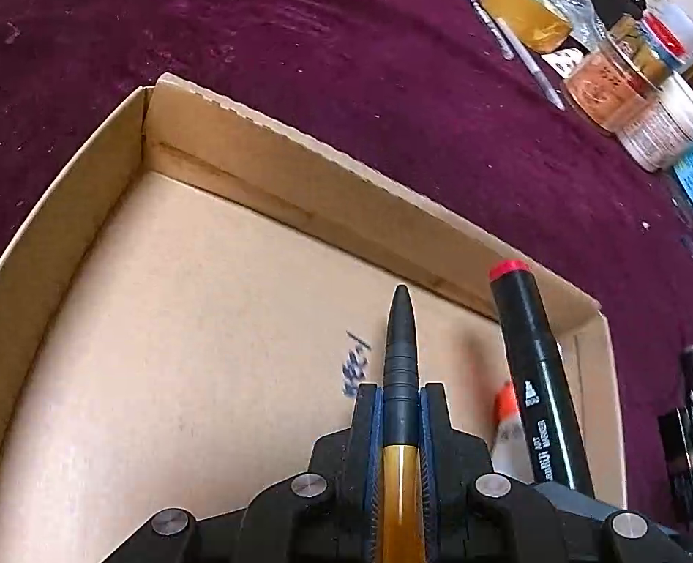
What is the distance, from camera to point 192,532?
0.064 metres

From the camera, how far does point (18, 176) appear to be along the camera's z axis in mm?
123

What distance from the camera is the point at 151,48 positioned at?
0.177 meters

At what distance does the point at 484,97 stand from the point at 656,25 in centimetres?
22.3

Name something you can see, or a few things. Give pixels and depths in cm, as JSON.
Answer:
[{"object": "open cardboard box", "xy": [276, 171], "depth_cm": 14.9}, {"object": "marker", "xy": [531, 375], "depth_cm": 11.8}, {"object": "dark red tablecloth", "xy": [246, 9], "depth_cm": 22.3}]

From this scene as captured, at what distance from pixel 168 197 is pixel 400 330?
9.2 centimetres

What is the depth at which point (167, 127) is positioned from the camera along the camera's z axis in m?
0.138

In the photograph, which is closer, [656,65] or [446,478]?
[446,478]

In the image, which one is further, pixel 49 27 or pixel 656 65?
pixel 656 65

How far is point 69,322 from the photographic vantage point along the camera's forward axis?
0.375 feet

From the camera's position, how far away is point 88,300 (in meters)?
0.120

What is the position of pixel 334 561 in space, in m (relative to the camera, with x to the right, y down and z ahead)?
(-0.003, 0.045, 0.063)

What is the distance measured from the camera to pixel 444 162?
0.233 meters

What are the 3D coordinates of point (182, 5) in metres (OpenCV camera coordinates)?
(-0.094, -0.149, 0.200)

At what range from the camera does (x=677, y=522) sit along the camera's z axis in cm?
19.1

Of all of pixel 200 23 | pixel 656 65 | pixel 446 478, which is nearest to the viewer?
pixel 446 478

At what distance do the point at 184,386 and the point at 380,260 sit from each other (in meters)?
0.087

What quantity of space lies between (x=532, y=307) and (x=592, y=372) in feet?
0.221
